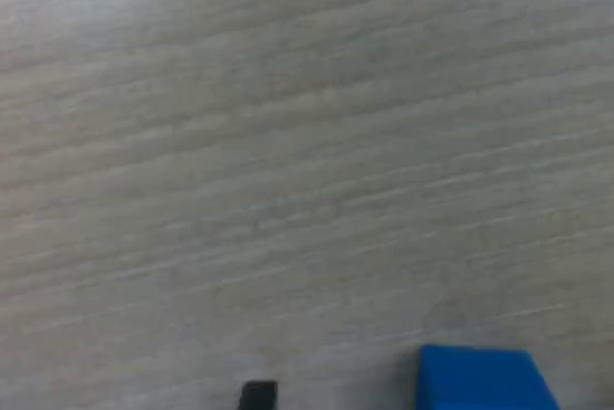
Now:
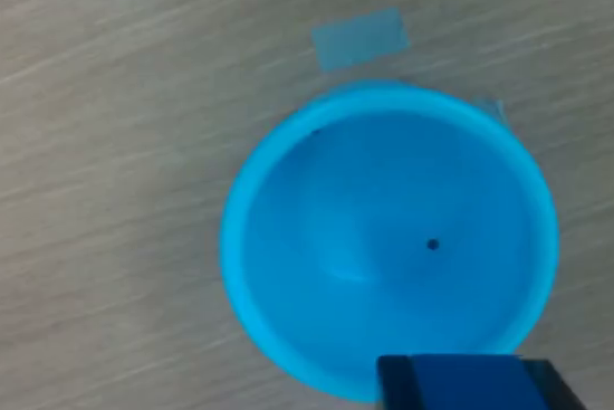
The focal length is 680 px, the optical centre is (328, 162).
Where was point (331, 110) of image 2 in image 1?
out of view
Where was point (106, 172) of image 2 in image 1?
out of view
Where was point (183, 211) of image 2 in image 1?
out of view
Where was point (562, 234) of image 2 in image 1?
out of view
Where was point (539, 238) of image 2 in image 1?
out of view
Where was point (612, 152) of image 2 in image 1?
out of view
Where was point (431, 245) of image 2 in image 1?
out of view
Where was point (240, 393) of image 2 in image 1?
out of view
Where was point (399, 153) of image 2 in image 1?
out of view
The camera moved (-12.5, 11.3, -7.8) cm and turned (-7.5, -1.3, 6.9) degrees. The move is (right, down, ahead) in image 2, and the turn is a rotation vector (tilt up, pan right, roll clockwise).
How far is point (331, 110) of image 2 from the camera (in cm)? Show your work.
Same point in image 1: out of view, so can't triangulate
Depth ≈ 18.7 cm
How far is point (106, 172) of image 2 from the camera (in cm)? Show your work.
Same point in image 1: out of view, so can't triangulate
Depth ≈ 27.2 cm
